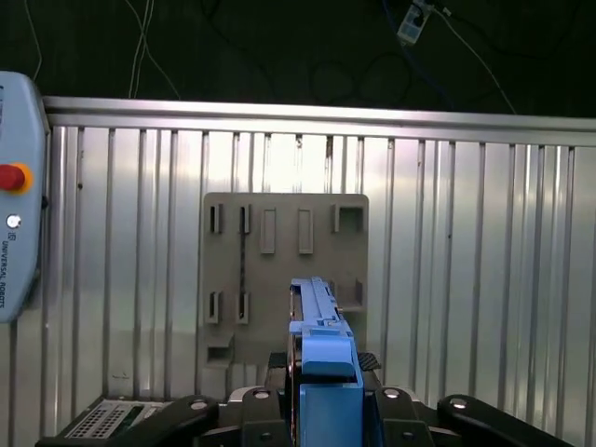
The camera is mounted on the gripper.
**Verify: the disk located at <317, 313> has smaller depth from the camera than the teach pendant located at <15, 196>. Answer yes or no.**
yes

**Give the depth of the fixture plate located at <284, 270> relative to the camera. A rough figure will do.**
The camera is 47 cm from the fixture plate located at <284, 270>.

**Roughly how far is the fixture plate located at <284, 270> from the disk located at <317, 313> in the actual scene? A rough figure will do.**
approx 29 cm

**Estimate the camera's range to point <445, 278>. A rough figure will do.**
About 48 cm.

**distance from point <80, 155> to the teach pendant located at <15, 196>? A rough figure will do.**
Around 9 cm.

**From the camera's point of view, how much farther is point <250, 34> than point <547, 273>? A rough figure will do.**
83 cm.

**what depth is point <80, 155> at
A rough figure will do.**
Somewhere near 47 cm.

